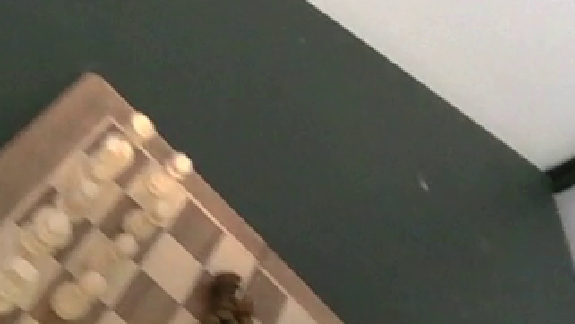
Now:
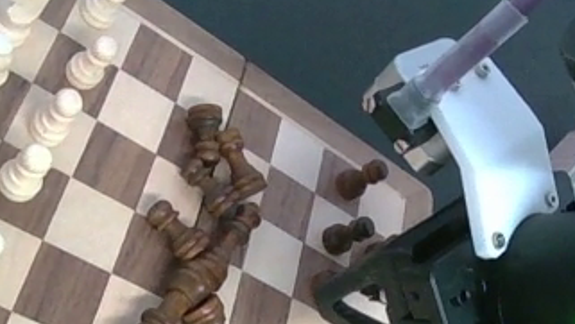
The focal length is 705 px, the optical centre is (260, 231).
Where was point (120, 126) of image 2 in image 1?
[157, 276]
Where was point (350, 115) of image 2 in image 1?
[344, 309]
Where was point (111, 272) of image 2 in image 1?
out of view
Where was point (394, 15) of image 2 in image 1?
[392, 234]
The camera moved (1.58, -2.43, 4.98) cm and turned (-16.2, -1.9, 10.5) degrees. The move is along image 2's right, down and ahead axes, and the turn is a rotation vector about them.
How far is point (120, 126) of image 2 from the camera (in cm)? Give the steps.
In image 1: (157, 276)
Lens distortion: small
Corrected for the turn = (157, 276) rotated by (16.2, 1.9, -10.5) degrees = (171, 92)
Disparity in x = 171 − 120 = 51 px
Pixels from centre = 171 − 260 = -89 px
Depth = (focal length × move right − pixels from centre × move ahead) / disparity = (705 × 1.58 − (-89) × 4.98) / 51 = (1113.9 − (-443.22)) / 51 = 1557.12 / 51 = 30.5 cm
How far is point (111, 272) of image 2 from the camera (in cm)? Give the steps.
In image 1: out of view, so can't triangulate
Depth ≈ 28.1 cm
